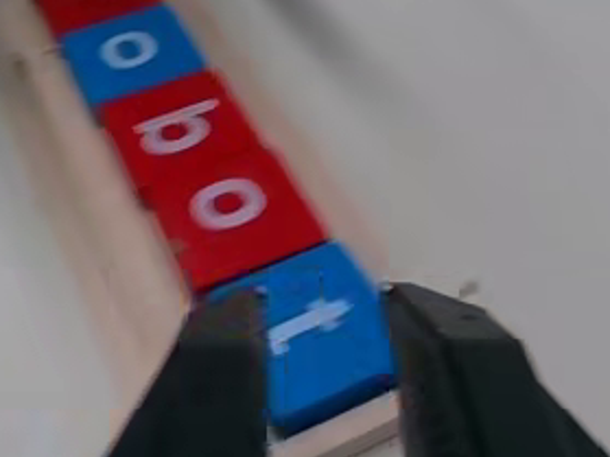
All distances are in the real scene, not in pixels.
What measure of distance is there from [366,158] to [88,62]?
0.228ft

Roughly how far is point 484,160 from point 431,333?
0.130 meters

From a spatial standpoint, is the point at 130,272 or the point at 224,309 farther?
the point at 130,272

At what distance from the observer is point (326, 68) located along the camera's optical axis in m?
0.227

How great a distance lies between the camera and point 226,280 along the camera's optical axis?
16.3 centimetres

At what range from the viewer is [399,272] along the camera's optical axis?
7.31 inches

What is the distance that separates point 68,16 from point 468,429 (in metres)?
0.174

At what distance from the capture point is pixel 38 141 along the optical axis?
212mm

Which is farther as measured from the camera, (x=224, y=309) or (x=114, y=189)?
(x=114, y=189)

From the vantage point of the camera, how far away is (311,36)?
0.774 ft

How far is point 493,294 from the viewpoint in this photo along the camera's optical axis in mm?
182

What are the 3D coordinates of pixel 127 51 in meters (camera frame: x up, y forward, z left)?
(0.042, 0.203, 0.042)

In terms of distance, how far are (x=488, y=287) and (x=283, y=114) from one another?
6.9 centimetres

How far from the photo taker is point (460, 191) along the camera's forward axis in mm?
200

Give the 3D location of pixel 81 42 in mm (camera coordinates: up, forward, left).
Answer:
(45, 206, 54)

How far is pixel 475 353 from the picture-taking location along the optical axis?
78mm

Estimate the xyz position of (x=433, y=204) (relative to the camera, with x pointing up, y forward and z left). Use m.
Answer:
(0.005, 0.198, -0.029)

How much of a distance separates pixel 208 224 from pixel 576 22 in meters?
0.124

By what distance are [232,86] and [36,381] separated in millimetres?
93

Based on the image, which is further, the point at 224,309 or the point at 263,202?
the point at 263,202

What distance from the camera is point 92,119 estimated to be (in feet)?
0.640
